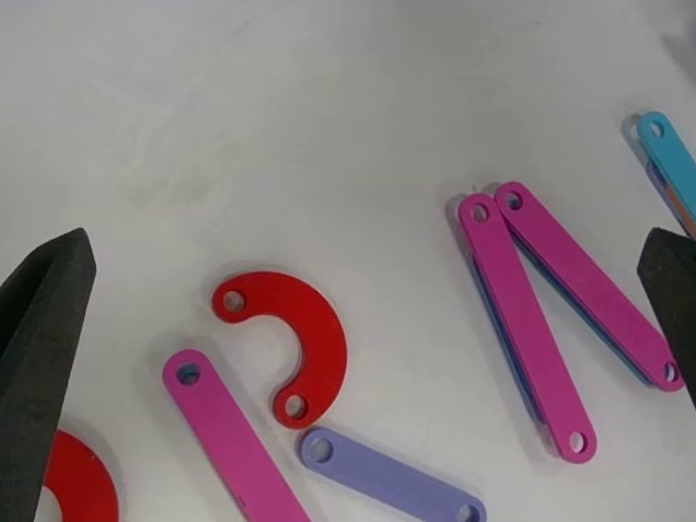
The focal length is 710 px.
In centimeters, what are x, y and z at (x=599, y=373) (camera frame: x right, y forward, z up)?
(11.9, 33.9, -5.4)

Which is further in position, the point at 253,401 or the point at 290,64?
the point at 290,64

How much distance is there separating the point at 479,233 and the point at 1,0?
0.234m

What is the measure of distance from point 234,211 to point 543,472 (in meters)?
0.180

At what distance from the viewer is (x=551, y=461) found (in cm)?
32.1

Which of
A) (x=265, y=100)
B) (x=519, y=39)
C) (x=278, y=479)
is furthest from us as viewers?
(x=519, y=39)

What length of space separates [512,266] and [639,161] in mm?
106

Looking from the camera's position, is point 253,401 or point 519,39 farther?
point 519,39

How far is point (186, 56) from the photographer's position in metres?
0.318

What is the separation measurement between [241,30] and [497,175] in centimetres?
14.1

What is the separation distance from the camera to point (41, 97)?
0.294m

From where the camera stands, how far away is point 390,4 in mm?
356

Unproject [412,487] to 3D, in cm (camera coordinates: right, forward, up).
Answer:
(2.6, 29.2, -9.4)

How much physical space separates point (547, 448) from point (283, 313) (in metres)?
0.136

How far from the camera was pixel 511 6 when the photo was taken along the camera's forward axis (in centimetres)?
37.8

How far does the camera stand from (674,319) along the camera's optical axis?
117 mm

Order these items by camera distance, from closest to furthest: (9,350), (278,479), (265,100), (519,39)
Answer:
(9,350) < (278,479) < (265,100) < (519,39)

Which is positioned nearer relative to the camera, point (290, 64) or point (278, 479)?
point (278, 479)

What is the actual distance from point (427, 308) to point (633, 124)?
0.524ft

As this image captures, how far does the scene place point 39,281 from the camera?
0.342ft

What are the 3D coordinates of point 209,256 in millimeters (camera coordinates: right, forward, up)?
(-59, 298, 2)

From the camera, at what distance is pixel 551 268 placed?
33.4 centimetres

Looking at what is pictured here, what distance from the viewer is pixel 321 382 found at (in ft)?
0.960
